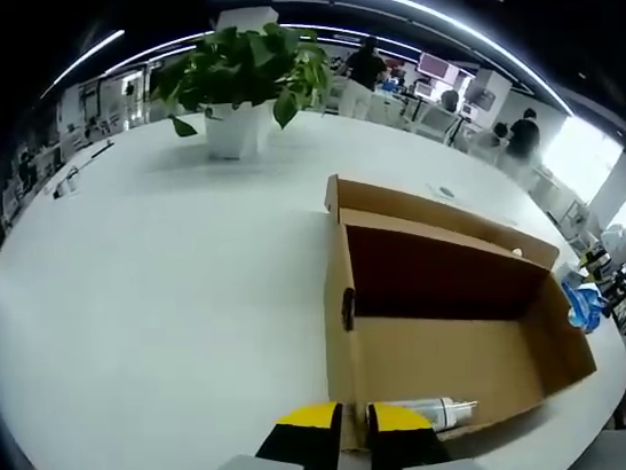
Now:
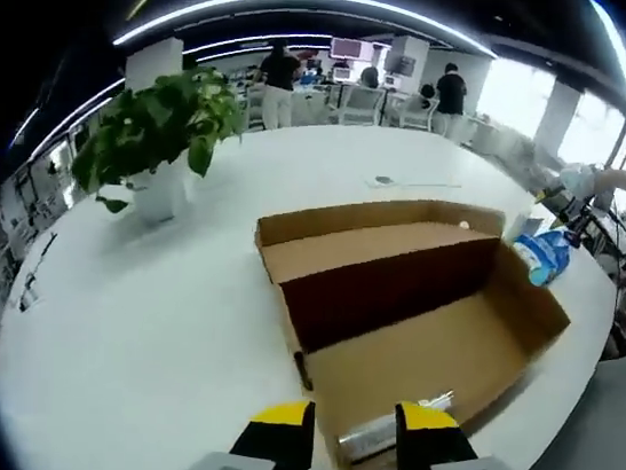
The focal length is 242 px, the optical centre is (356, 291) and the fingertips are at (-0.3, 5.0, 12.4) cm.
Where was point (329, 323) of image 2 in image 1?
[378, 293]
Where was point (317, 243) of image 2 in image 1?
[383, 218]
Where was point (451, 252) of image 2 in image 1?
[505, 267]
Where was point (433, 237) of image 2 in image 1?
[491, 248]
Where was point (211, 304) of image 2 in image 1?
[257, 243]
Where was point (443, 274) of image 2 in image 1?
[491, 286]
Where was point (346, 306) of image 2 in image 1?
[400, 280]
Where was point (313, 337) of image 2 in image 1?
[357, 303]
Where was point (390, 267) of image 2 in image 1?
[450, 258]
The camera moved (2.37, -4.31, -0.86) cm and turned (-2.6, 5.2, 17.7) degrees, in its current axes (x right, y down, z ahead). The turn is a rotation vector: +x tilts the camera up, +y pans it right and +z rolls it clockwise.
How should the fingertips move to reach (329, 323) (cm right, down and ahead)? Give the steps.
In image 1: (378, 293)
Lens distortion: small
Corrected for the turn = (378, 293) rotated by (2.6, -5.2, -17.7) degrees = (354, 279)
Disparity in y = 279 - 323 = -44 px
Pixels from centre = 279 - 291 = -12 px
Depth = (focal length * move down - pixels from centre * move ahead) / disparity = (242 * (-4.31) - (-12) * (-0.86)) / (-44) = (-1043.02 - 10.32) / (-44) = -1053.34 / (-44) = 23.9 cm
Right of the camera = (x - centre x) * depth / focal length = (329 - 356) * 23.9 / 242 = -2.7 cm
Down from the camera = (y - centre y) * depth / focal length = (323 - 291) * 23.9 / 242 = 3.2 cm
From the fingertips = (right, down, depth) - fingertips = (-2.7, 3.2, 23.9) - (-0.3, 5.0, 12.4) = (-2.4, -1.8, 11.5) cm
Between the fingers? no
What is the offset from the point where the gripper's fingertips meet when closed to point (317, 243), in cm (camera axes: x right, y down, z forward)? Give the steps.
In image 1: (383, 218)
Lens distortion: small
Corrected for the turn = (383, 218) rotated by (2.6, -5.2, -17.7) degrees = (336, 205)
Disparity in y = 205 - 243 = -38 px
Pixels from centre = 205 - 291 = -86 px
Depth = (focal length * move down - pixels from centre * move ahead) / disparity = (242 * (-4.31) - (-86) * (-0.86)) / (-38) = (-1043.02 - 73.96) / (-38) = -1116.98 / (-38) = 29.4 cm
Right of the camera = (x - centre x) * depth / focal length = (317 - 356) * 29.4 / 242 = -4.7 cm
Down from the camera = (y - centre y) * depth / focal length = (243 - 291) * 29.4 / 242 = -5.8 cm
From the fingertips = (right, down, depth) - fingertips = (-4.7, -5.8, 29.4) - (-0.3, 5.0, 12.4) = (-4.4, -10.8, 17.0) cm
Between the fingers? no
